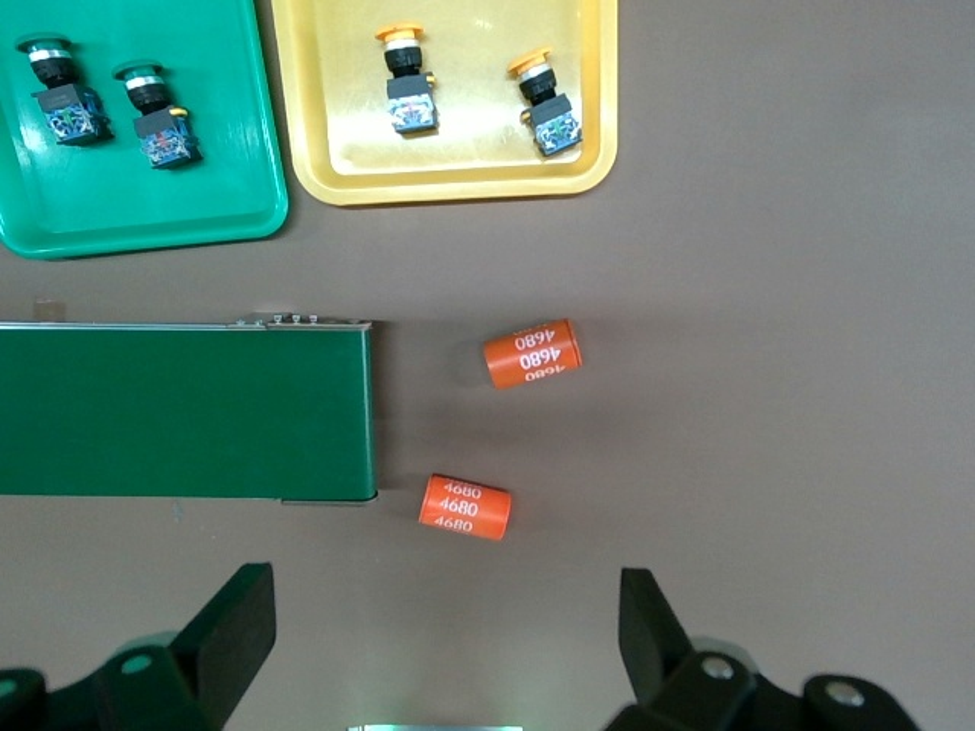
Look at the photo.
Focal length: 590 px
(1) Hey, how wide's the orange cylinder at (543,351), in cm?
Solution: About 4.5 centimetres.
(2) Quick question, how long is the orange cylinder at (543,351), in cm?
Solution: About 8.0 centimetres.
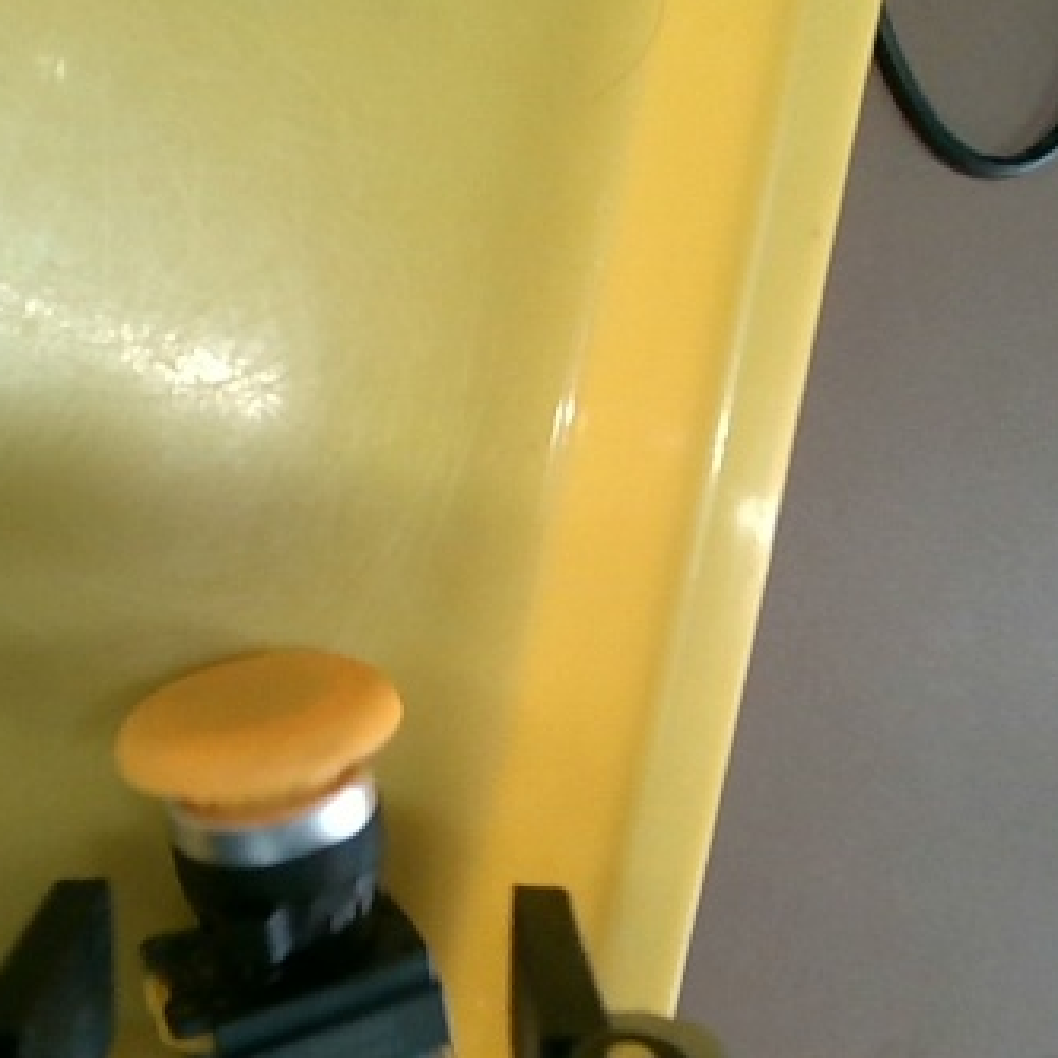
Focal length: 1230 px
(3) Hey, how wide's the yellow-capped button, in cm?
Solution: About 3.8 centimetres.
